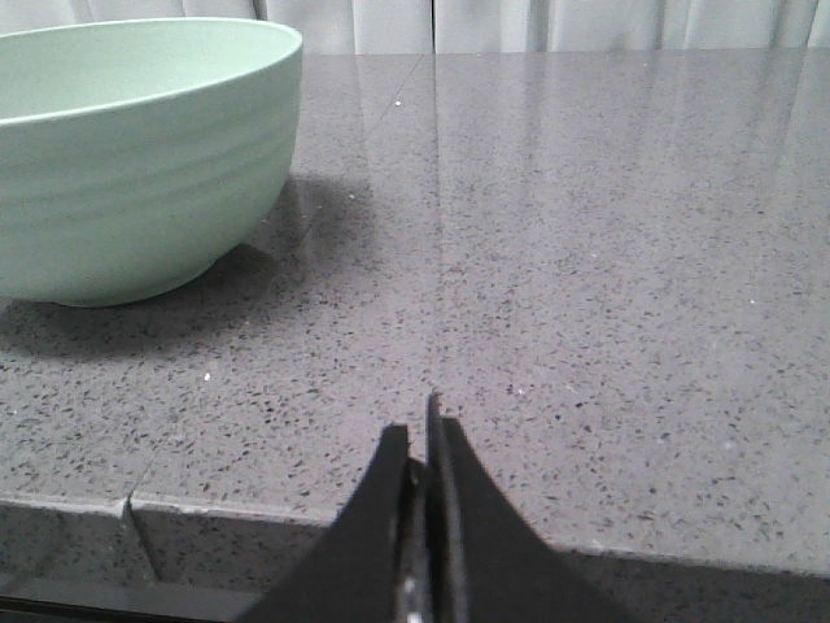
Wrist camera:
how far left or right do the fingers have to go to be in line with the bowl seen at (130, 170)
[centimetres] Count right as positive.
-9.6
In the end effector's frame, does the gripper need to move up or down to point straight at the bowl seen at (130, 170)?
up
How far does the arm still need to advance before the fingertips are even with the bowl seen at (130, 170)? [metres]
0.115
